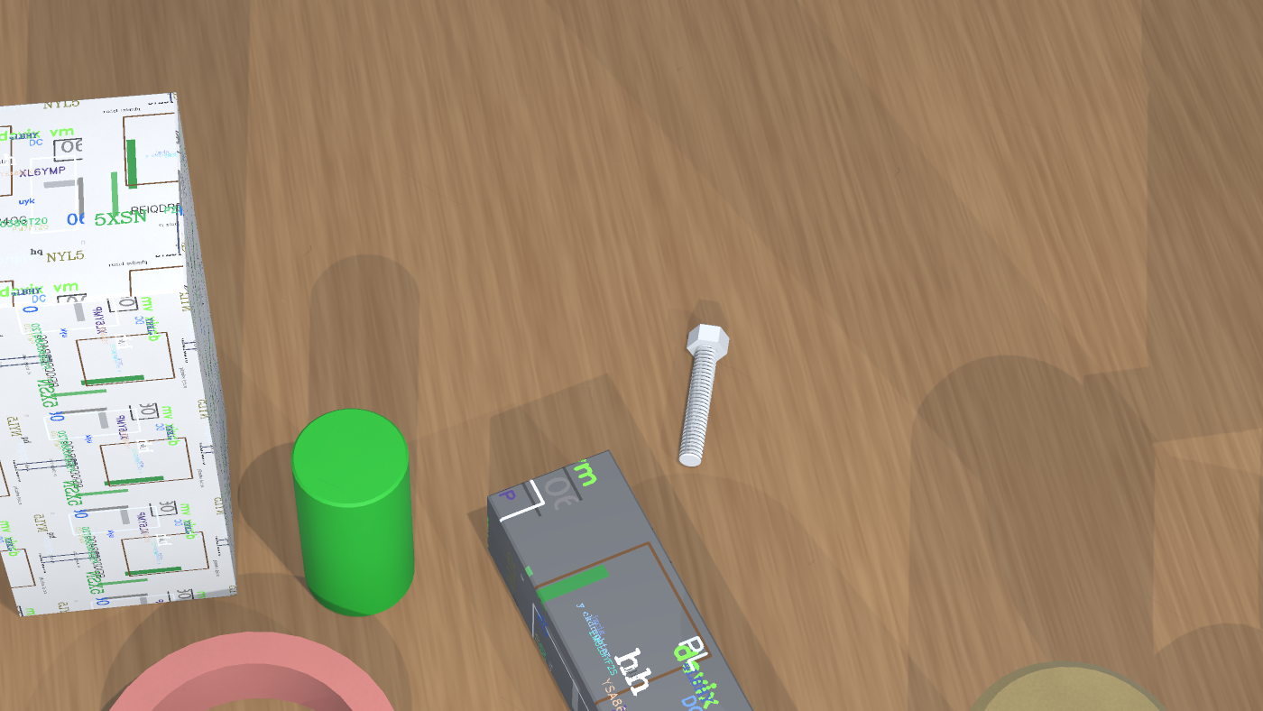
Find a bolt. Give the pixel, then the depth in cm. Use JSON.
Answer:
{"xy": [700, 391], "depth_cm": 95.4}

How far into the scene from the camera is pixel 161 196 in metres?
0.786

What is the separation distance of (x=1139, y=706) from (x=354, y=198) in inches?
14.88

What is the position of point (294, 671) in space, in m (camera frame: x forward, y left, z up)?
(0.872, 0.107, -0.101)

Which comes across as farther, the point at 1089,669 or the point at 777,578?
the point at 777,578

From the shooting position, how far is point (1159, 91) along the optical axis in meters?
1.052

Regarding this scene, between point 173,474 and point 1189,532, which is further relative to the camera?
point 1189,532

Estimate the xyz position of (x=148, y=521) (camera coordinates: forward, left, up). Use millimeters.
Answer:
(867, 153, -53)

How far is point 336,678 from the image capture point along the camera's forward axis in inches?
34.26

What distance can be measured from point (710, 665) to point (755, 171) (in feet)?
0.754

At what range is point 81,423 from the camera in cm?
81.6

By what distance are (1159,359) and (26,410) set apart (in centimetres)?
40.7

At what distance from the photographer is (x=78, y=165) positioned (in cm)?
79.2

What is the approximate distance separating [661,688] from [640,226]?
0.211 meters

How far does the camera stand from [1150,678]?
908 mm

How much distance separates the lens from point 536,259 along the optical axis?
0.996 meters

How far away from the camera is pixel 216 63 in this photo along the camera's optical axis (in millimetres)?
1042
